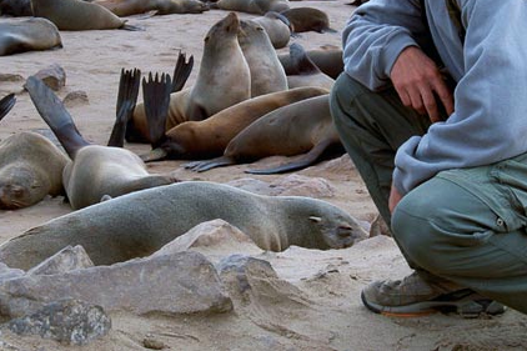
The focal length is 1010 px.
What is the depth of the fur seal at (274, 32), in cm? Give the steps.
Edge pixels: (265, 14), (288, 44)
Actual span ≈ 31.3 cm
Span in the image = √((288 - 265)² + (44 - 14)²) = 38 px
Depth = focal length × actual span / span in the image = 1010 × 31.3 / 38 = 831.9 cm
